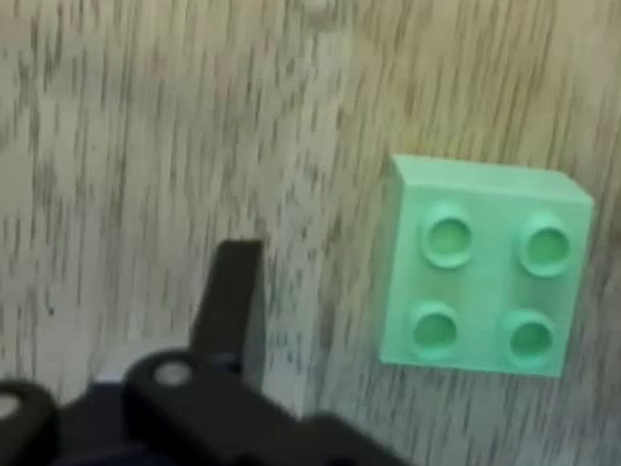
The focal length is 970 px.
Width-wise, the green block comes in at 32 millimeters.
